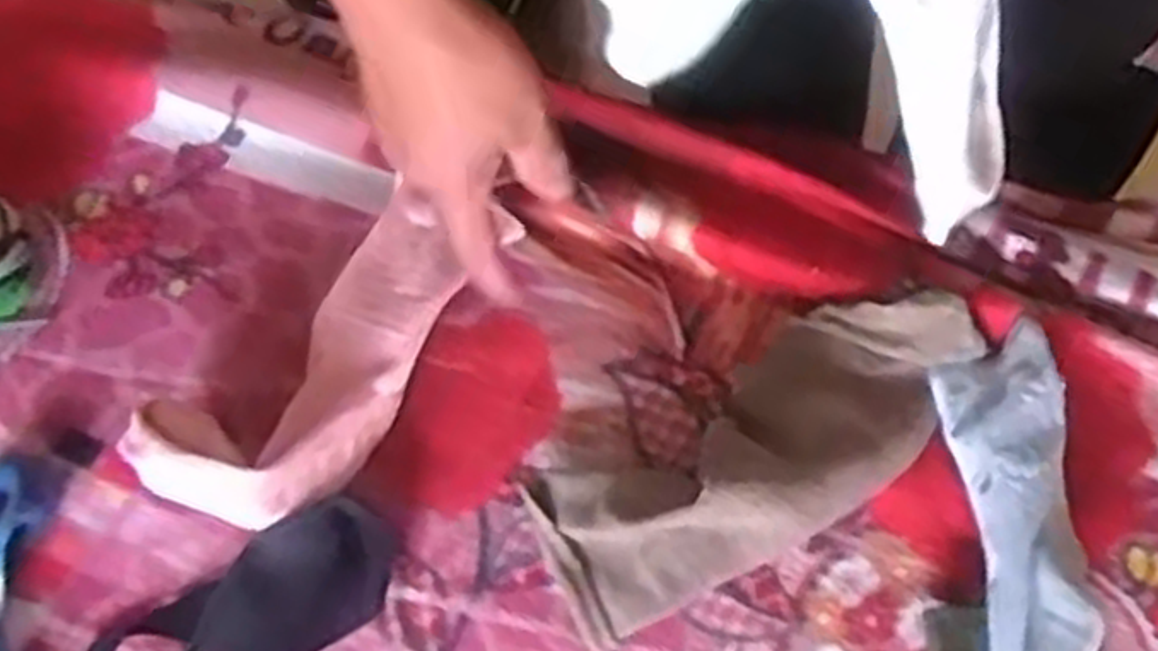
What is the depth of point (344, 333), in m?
0.514
